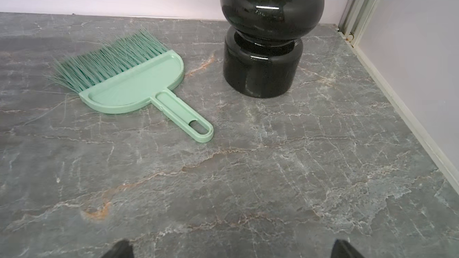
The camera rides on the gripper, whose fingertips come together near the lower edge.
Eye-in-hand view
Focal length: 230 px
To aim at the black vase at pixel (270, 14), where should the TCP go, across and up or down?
34 millimeters to the right / 78 millimeters up
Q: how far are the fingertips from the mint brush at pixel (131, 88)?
216 millimeters
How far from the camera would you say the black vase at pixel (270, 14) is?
206 millimeters
